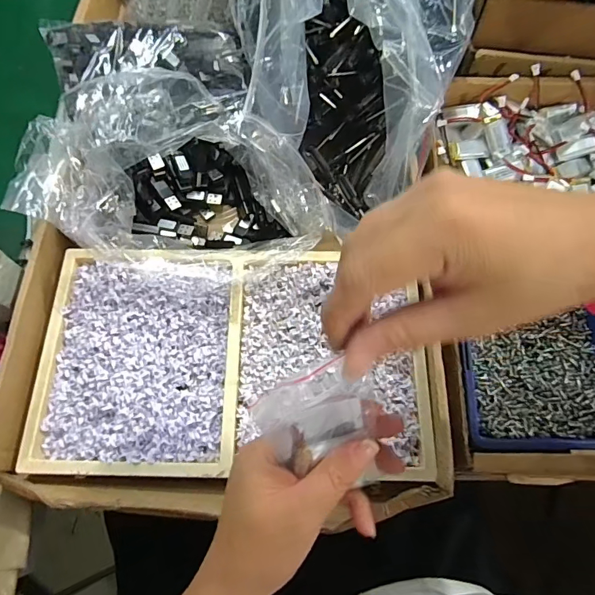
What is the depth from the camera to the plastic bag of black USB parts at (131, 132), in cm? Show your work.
Opposite edges: (1, 204), (331, 208)
True size parallel to the image plane ≈ 29.6 cm
Size in the image = √((331 − 1)² + (208 − 204)²) = 330 px
Focal length ≈ 440 px
Depth = focal length × true size ÷ size in the image = 440 × 29.6 ÷ 330 = 39.5 cm
